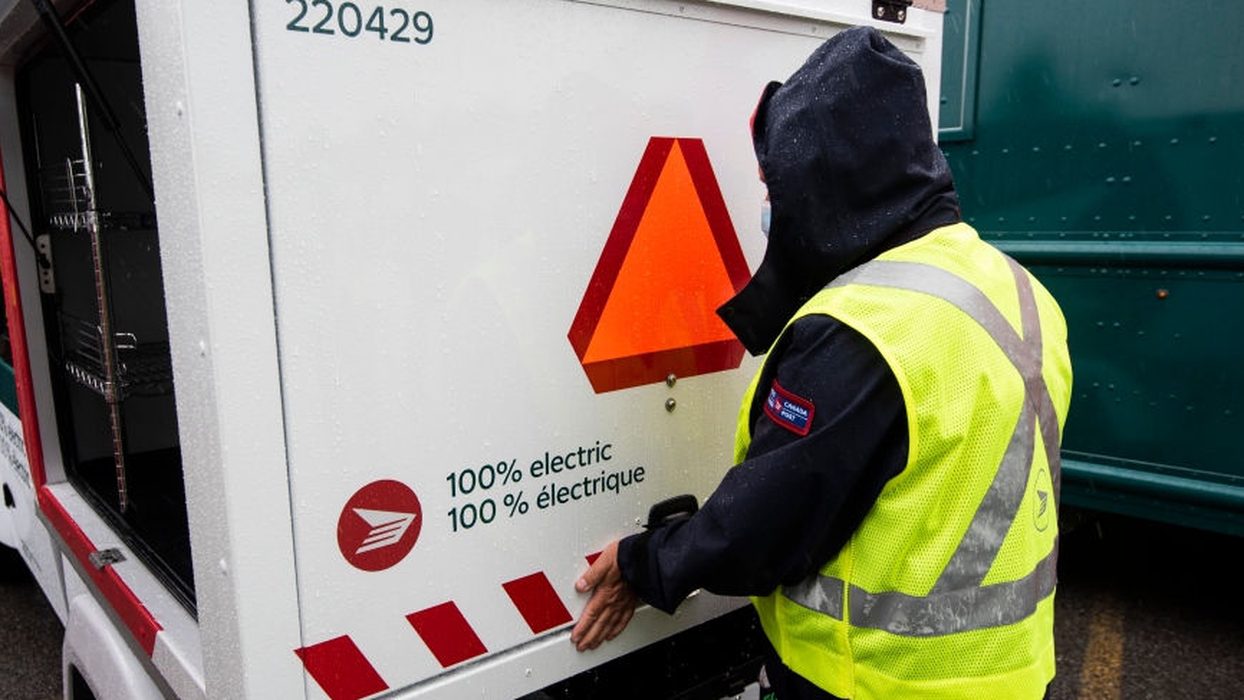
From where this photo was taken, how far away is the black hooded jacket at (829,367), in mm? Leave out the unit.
1363

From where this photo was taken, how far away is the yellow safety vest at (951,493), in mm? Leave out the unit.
1380

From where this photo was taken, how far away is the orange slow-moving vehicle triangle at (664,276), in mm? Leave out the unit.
1675

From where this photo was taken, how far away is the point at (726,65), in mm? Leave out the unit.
1717

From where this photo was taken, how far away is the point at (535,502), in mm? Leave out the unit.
1539

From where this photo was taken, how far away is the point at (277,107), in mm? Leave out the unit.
1252

